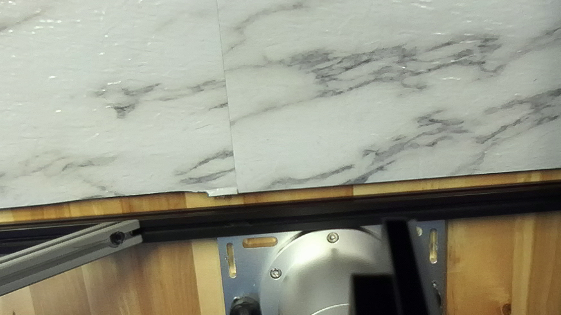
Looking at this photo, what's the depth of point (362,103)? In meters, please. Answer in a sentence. Measured from the camera, point (362,103) is 0.521 m away.
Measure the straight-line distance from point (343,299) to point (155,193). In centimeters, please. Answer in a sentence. The Euclidean distance from point (343,299) to point (155,193) measures 18.7 cm.
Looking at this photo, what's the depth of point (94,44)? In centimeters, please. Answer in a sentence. From the viewpoint of this photo, point (94,44) is 50.7 cm away.
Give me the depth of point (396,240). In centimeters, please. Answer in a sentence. From where the picture was taken, point (396,240) is about 13.3 cm away.
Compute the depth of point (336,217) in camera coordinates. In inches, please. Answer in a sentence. Point (336,217) has a depth from the camera of 21.2 in.
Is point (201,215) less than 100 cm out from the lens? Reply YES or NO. YES.
